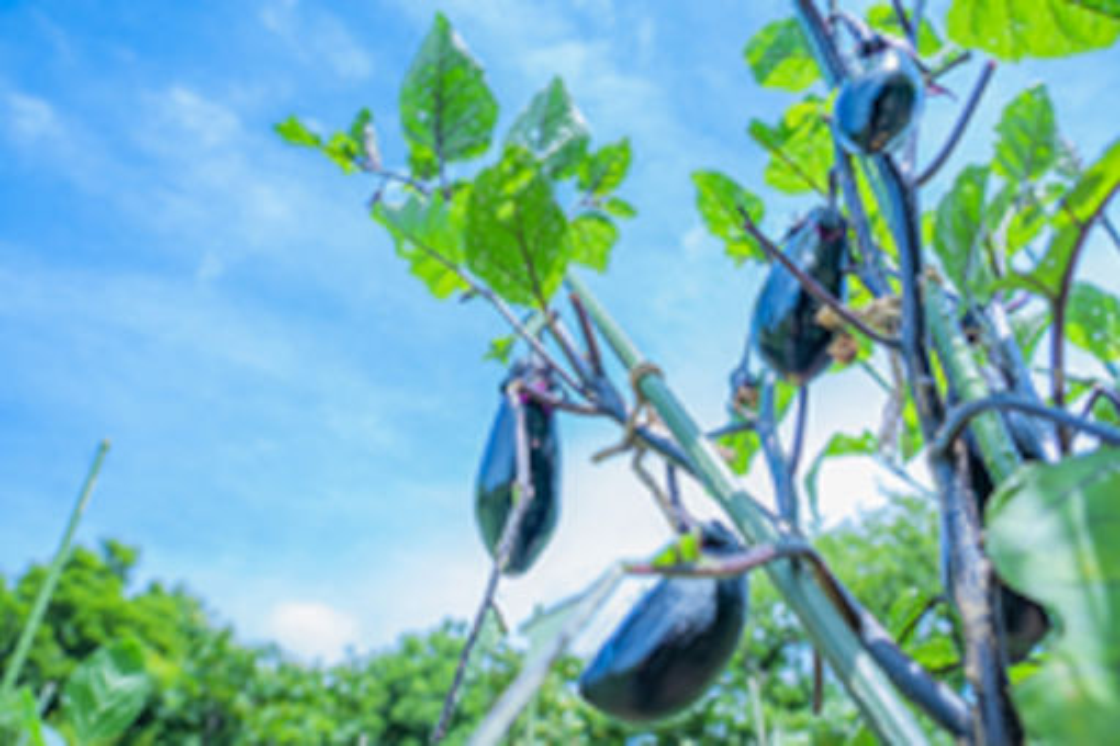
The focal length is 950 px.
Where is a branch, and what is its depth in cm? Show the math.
Location: (813, 284)
Opposite edges: (741, 213), (897, 345)
Size in the image = √((897 − 741)² + (345 − 213)²) = 204 px
Physical size ≈ 11.7 cm
Distance = focal length × physical size ÷ size in the image = 950 × 11.7 ÷ 204 = 54.5 cm
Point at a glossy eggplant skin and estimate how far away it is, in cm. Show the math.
Location: (668, 646)
Opposite edges: (605, 711), (738, 545)
Size in the image = √((738 − 605)² + (711 − 545)²) = 213 px
Physical size ≈ 13.2 cm
Distance = focal length × physical size ÷ size in the image = 950 × 13.2 ÷ 213 = 58.9 cm
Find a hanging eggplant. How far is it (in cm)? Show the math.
Location: (508, 475)
Opposite edges: (512, 573), (525, 369)
Size in the image = √((525 − 512)² + (573 − 369)²) = 204 px
Physical size ≈ 15.4 cm
Distance = focal length × physical size ÷ size in the image = 950 × 15.4 ÷ 204 = 71.7 cm
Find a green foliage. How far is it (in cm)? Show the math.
Location: (444, 102)
Opposite edges: (431, 176), (444, 16)
Size in the image = √((444 − 431)² + (176 − 16)²) = 161 px
Physical size ≈ 14.4 cm
Distance = focal length × physical size ÷ size in the image = 950 × 14.4 ÷ 161 = 85.0 cm
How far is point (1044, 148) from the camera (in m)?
0.74
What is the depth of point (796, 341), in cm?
68.1
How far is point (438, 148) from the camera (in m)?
0.86
